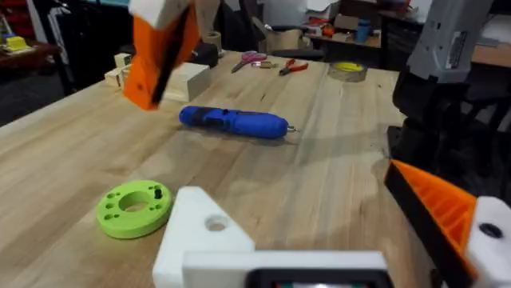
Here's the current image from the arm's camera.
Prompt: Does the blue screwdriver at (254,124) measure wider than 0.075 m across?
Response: no

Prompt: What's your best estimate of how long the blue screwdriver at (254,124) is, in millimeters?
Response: roughly 227 mm

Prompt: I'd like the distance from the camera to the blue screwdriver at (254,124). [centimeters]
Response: roughly 51 cm

